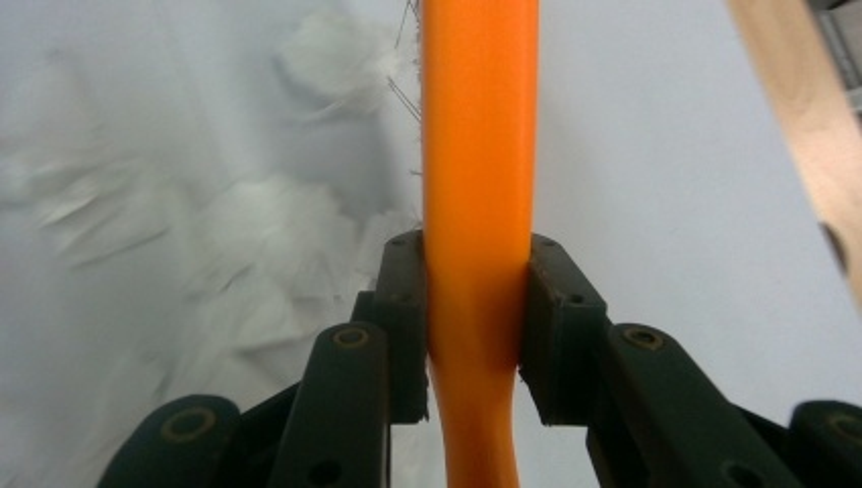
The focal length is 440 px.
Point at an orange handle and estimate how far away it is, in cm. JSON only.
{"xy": [480, 33], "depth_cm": 7.8}
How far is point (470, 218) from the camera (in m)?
0.085
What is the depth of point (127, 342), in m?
0.166
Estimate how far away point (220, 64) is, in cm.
18.8
